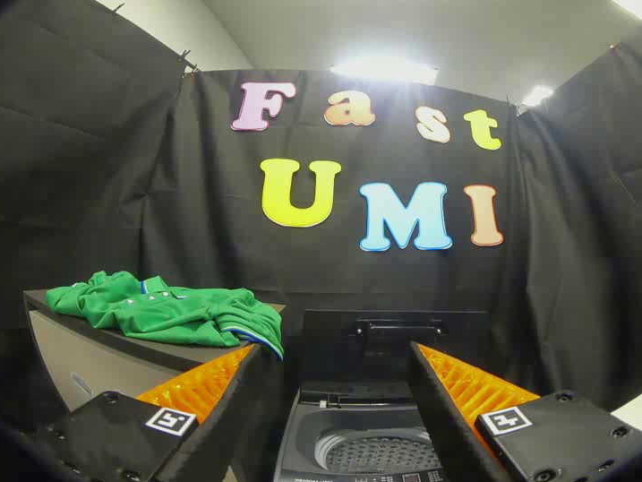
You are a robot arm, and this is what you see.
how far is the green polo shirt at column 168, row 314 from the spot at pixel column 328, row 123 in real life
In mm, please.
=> 1149 mm
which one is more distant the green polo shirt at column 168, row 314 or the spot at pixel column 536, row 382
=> The spot at pixel column 536, row 382
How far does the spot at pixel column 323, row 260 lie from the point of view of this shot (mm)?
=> 1095 mm
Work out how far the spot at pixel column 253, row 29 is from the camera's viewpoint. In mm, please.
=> 1941 mm
